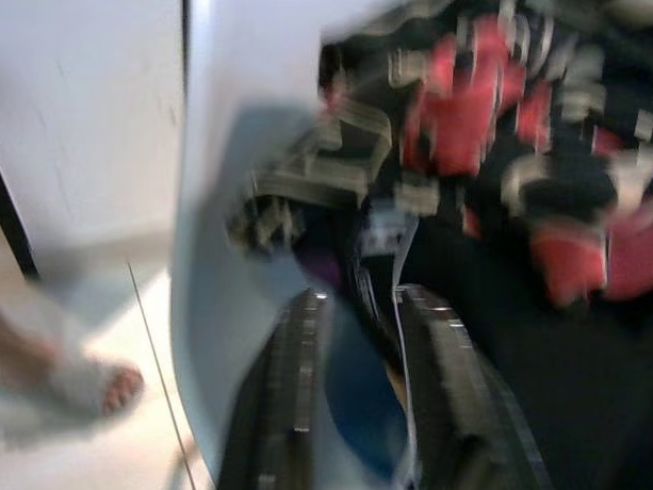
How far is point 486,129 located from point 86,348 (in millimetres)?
978

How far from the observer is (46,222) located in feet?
2.813

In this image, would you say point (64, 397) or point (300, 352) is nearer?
point (300, 352)

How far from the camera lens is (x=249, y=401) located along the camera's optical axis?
2.90 inches

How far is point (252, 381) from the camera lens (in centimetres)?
7.7

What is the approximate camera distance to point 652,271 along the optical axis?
6.81 inches

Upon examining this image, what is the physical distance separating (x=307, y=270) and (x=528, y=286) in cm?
12.4

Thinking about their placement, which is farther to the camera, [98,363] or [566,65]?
[98,363]

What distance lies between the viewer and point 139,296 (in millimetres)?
1040

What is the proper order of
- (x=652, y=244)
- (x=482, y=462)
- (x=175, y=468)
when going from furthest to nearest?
1. (x=175, y=468)
2. (x=652, y=244)
3. (x=482, y=462)

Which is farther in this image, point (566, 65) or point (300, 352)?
point (566, 65)

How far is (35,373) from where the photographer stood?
0.824m

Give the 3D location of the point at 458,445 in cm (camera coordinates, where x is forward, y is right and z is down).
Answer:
(6.9, 2.1, 3.2)

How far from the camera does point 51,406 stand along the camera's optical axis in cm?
83.1

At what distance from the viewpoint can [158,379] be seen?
0.899m

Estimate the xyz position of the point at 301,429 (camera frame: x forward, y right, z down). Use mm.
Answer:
(69, -4, 29)

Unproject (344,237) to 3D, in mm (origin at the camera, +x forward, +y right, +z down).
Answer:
(242, 10, -4)

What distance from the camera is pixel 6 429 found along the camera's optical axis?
0.794 meters

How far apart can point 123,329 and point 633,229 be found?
1.013m

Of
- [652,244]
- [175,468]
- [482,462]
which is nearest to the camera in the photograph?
[482,462]

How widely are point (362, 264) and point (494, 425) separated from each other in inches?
6.59

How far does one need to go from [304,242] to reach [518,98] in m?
0.136

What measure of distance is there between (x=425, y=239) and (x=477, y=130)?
0.056 meters
